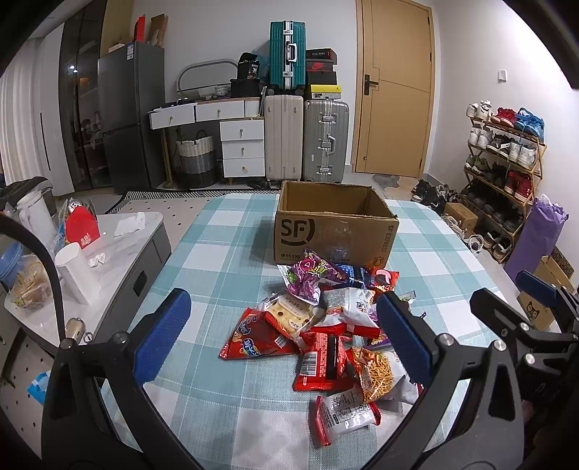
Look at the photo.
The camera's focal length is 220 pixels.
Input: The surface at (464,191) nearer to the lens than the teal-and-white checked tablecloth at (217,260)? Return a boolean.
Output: False
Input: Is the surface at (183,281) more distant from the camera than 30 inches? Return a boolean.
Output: False
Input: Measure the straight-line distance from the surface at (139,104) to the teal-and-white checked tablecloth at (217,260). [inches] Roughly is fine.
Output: 75 inches
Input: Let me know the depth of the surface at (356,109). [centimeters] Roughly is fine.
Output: 204 centimeters
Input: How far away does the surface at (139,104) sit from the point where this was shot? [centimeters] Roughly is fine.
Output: 144 centimeters
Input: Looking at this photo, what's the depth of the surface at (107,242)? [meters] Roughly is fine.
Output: 0.59 meters
